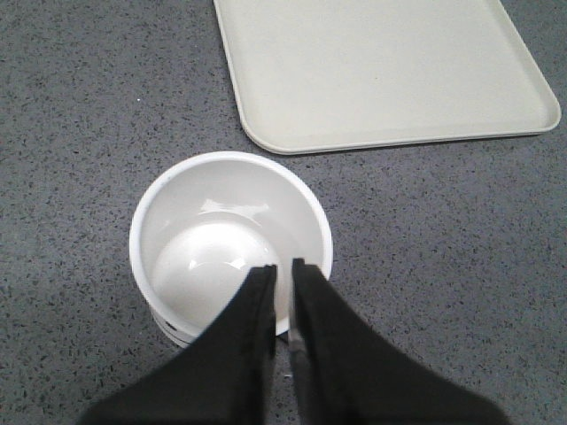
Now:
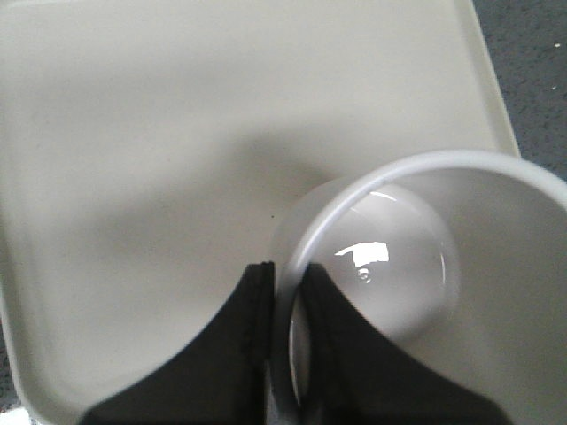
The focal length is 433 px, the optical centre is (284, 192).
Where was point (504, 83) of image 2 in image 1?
[520, 32]
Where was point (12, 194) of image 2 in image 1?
[233, 43]
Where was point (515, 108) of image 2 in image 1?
[530, 45]
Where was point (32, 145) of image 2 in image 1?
[242, 24]
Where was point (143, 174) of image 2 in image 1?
[300, 45]
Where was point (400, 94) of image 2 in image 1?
[449, 28]
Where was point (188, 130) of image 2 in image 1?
[323, 29]
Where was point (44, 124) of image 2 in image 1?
[249, 16]
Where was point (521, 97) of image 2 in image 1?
[533, 40]
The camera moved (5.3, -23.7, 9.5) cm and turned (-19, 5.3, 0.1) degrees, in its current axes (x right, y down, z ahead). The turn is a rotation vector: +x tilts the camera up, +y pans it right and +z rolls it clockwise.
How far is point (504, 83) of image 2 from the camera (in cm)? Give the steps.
Same point in image 1: (520, 32)
Lens distortion: small
Corrected for the turn = (520, 32) rotated by (19, -5.3, -0.1) degrees = (511, -148)
Disparity in y = -148 - 83 = -231 px
Pixels from centre = -148 - 192 = -340 px
Depth = (focal length * move down - pixels from centre * move ahead) / disparity = (433 * (-23.7) - (-340) * 9.5) / (-231) = (-10262.1 - (-3230)) / (-231) = -7032.1 / (-231) = 30.4 cm
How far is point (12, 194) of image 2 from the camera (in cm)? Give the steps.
Same point in image 1: (233, 43)
Lens distortion: small
Corrected for the turn = (233, 43) rotated by (19, -5.3, -0.1) degrees = (176, -151)
Disparity in y = -151 - 194 = -345 px
Pixels from centre = -151 - 192 = -343 px
Depth = (focal length * move down - pixels from centre * move ahead) / disparity = (433 * (-23.7) - (-343) * 9.5) / (-345) = (-10262.1 - (-3258.5)) / (-345) = -7003.6 / (-345) = 20.3 cm
